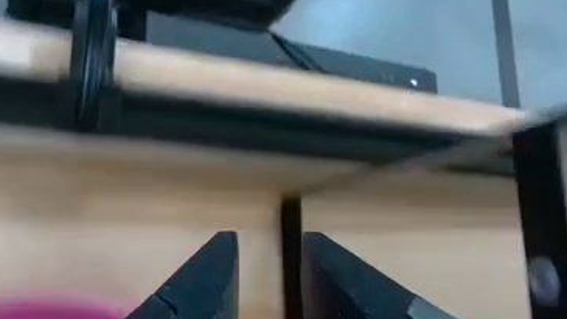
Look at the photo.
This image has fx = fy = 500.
**Pixel (336, 307) — depth? Measure in cm.**
~8.0 centimetres

**Say whether pixel (106, 95) is located less than 10 centimetres from the camera that shot this. (Y/N)**
N

**What depth would a depth sensor at the camera report for pixel (30, 164)? Measure in cm.**
~20.0 centimetres

**Measure pixel (434, 198) to pixel (198, 92), straight line. Measure in cm.**
~14.8 centimetres

**depth of pixel (434, 198)
Measure in cm.**
~29.1 centimetres

